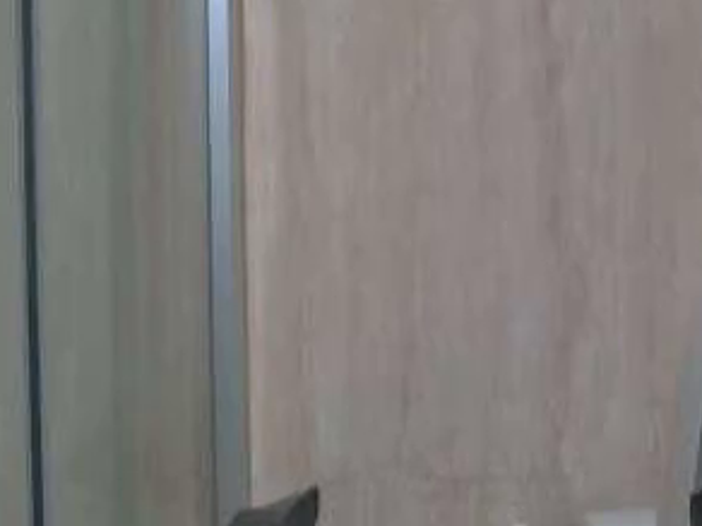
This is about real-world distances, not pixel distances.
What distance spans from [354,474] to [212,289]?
0.22 meters

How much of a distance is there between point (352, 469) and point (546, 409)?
0.22 m

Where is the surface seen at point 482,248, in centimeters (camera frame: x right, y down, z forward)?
(14.6, -1.2, 87.0)

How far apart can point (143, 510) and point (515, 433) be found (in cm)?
38.9

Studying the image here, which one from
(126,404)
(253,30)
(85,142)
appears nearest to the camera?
(85,142)

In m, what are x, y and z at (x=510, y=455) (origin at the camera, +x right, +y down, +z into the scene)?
(0.176, 0.160, 0.850)

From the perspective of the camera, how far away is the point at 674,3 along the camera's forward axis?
2.776 feet

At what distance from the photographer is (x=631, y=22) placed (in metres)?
0.85

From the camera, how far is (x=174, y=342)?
0.86 m

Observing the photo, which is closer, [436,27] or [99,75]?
[99,75]

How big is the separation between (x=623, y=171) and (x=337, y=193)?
1.065 ft

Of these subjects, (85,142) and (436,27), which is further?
(436,27)

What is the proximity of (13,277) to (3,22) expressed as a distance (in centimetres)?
12.1

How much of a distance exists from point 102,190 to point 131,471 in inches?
8.51

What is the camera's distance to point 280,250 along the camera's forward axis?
0.91m

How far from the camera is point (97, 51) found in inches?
27.09

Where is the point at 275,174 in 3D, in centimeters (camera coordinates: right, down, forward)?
(-8.5, -7.6, 91.5)

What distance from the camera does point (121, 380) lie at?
30.08 inches

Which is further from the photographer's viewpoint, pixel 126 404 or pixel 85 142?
pixel 126 404

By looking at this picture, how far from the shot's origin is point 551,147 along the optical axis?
0.86 m

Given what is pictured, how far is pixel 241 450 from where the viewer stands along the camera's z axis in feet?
2.96

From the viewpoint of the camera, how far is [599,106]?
2.809 ft

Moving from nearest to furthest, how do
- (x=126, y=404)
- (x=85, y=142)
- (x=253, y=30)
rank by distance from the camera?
(x=85, y=142), (x=126, y=404), (x=253, y=30)
